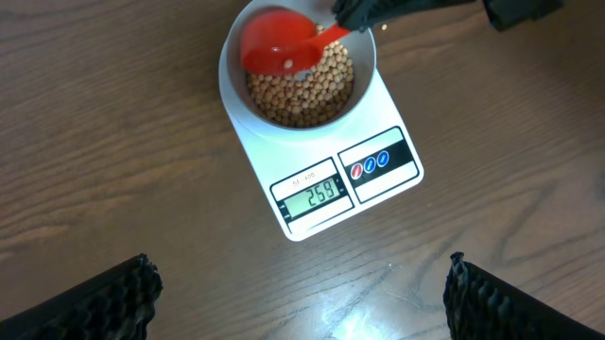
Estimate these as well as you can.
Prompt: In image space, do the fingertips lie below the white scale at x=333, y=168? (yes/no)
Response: Yes.

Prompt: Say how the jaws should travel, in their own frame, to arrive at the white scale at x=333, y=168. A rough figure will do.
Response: Right by 0.03 m; down by 0.06 m; forward by 0.20 m.

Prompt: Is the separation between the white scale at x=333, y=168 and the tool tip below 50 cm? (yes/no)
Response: Yes.

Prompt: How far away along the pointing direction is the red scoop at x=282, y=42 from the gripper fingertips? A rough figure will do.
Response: 0.17 m.

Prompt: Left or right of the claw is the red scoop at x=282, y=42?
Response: Left.

